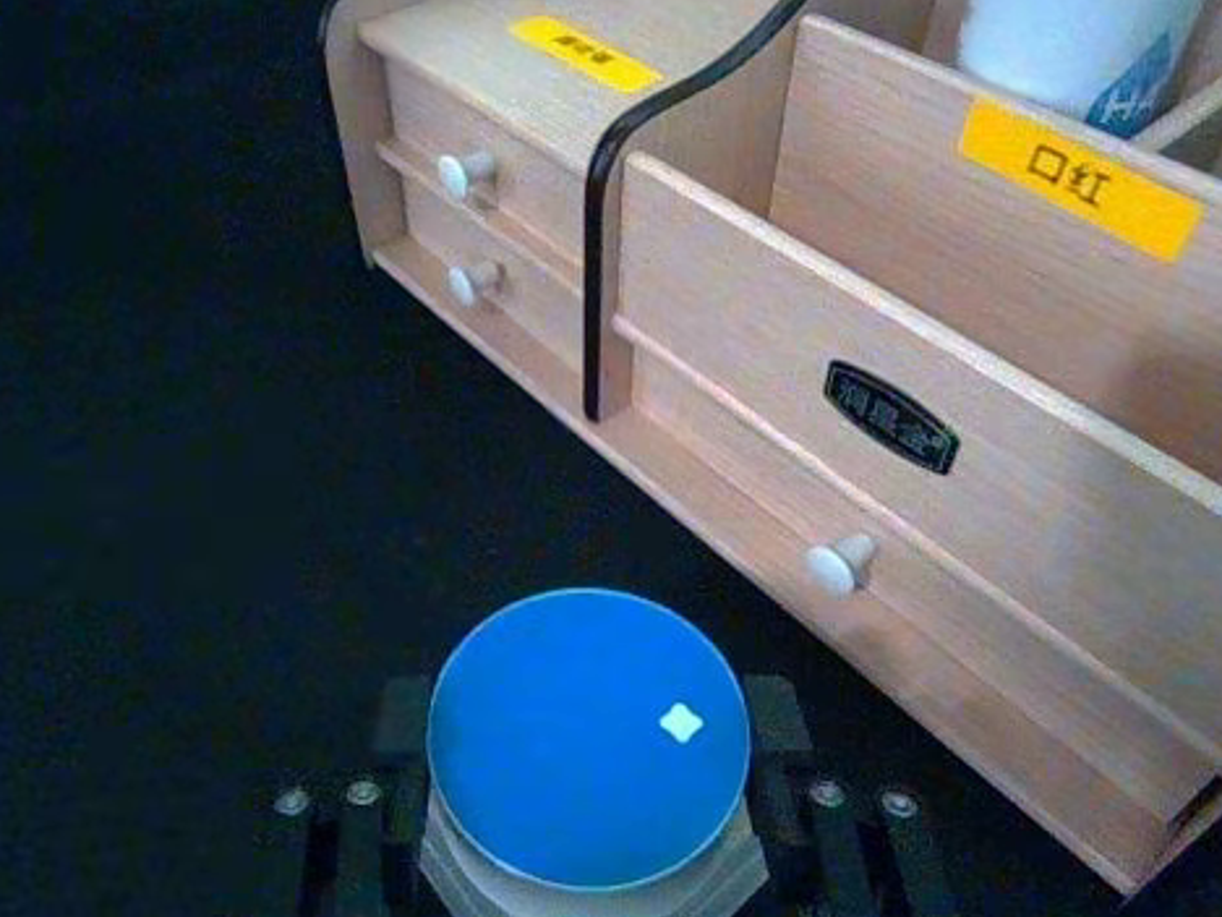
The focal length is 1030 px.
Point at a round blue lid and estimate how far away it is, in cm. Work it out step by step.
Position in the image: (588, 717)
Opposite edges: (429, 741), (750, 741)
Size in the image = 750 - 429 = 321 px
True size ≈ 4.7 cm
Distance = focal length * true size / size in the image = 1030 * 4.7 / 321 = 15.1 cm
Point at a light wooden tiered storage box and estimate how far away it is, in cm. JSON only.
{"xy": [677, 155], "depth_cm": 24.2}
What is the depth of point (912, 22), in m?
0.277
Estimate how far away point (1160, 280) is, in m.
0.202
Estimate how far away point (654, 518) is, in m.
0.273
